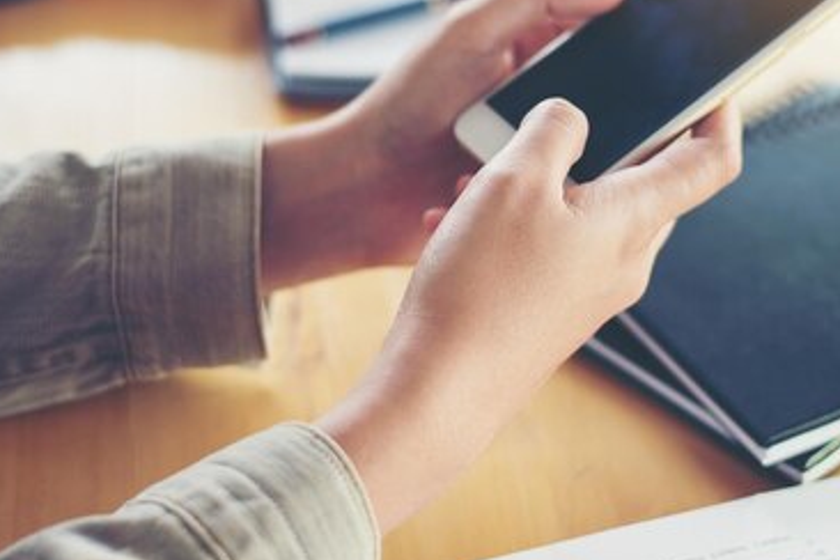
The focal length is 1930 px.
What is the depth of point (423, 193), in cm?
77.8
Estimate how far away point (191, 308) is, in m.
0.716
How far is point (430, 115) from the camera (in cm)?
77.0
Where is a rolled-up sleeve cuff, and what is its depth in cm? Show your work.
Location: (189, 255)
Edge pixels: (182, 366), (193, 145)
Size in the image = sqrt((193 - 182)**2 + (366 - 145)**2) = 221 px
True size ~ 8.2 cm
Distance from the camera = focal length * true size / size in the image = 1930 * 8.2 / 221 = 71.6 cm
